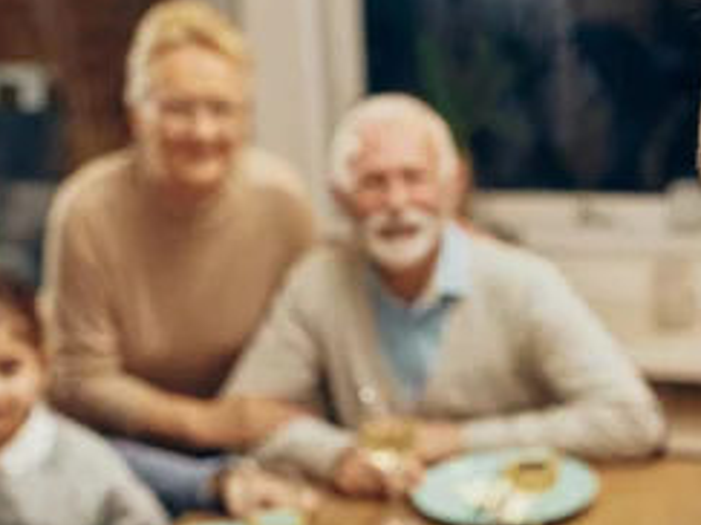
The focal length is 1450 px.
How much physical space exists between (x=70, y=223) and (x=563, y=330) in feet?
3.61

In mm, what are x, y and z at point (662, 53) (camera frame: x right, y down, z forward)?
(900, -605, 4157)

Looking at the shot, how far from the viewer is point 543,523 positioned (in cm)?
196

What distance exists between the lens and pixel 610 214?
4.18m

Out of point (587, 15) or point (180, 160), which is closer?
point (180, 160)

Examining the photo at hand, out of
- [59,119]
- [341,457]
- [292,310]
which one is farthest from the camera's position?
[59,119]

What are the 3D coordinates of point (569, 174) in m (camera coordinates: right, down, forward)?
(0.65, -0.26, 4.25)

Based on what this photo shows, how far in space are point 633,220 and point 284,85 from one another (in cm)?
108

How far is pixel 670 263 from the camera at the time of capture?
3.82 meters

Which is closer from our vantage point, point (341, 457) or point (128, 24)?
point (341, 457)

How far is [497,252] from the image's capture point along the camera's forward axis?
2628mm

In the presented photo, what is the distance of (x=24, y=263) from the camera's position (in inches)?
159

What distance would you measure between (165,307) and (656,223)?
67.3 inches

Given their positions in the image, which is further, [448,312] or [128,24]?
[128,24]

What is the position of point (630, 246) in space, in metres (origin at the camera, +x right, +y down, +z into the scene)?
(0.77, -0.05, 3.97)

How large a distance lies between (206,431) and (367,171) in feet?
1.85

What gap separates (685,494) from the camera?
208 centimetres

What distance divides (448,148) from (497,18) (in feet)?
5.43

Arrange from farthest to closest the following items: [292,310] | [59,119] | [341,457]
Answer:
1. [59,119]
2. [292,310]
3. [341,457]

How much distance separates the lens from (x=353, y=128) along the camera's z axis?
269cm

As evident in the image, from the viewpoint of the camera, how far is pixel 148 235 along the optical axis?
9.89 feet

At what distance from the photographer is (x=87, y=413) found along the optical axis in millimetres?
2871

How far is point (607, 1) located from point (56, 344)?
6.57ft
